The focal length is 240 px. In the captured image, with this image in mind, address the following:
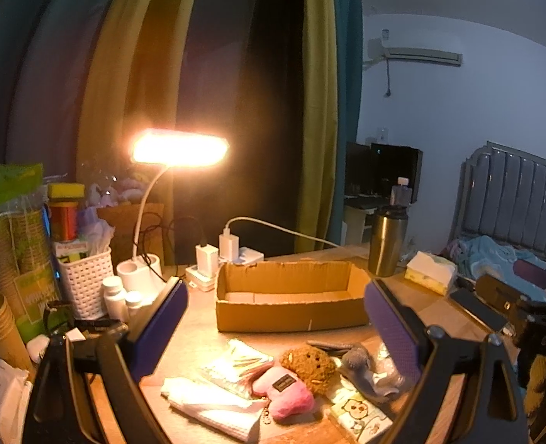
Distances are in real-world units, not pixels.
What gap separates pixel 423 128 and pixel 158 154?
7.363 ft

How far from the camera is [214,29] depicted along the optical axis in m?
0.900

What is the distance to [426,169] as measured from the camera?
1.784 meters

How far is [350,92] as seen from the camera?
1.502 metres

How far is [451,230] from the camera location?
5.684 ft

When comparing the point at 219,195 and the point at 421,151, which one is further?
the point at 421,151

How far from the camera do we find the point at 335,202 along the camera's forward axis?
1219 mm

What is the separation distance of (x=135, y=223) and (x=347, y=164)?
1.531m

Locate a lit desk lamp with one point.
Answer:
[179, 152]

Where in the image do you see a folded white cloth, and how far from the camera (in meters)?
(213,405), 0.194 meters

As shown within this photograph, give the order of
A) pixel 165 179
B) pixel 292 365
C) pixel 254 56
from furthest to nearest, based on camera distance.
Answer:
pixel 254 56 → pixel 165 179 → pixel 292 365

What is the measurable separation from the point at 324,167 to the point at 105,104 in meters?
0.967

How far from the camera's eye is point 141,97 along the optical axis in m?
0.480

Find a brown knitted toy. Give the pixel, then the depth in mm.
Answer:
[308, 364], 247 mm

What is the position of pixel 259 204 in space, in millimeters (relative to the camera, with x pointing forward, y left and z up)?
(1074, 62, 77)

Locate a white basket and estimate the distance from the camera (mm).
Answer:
[87,277], 281 mm

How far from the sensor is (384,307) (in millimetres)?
87

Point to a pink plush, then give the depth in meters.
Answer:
(287, 391), 0.214 meters

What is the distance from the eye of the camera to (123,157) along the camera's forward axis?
0.449 metres

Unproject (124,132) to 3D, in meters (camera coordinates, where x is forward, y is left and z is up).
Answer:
(0.458, 0.358, 0.213)

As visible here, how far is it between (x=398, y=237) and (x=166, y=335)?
53.3 centimetres

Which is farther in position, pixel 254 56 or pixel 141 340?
pixel 254 56
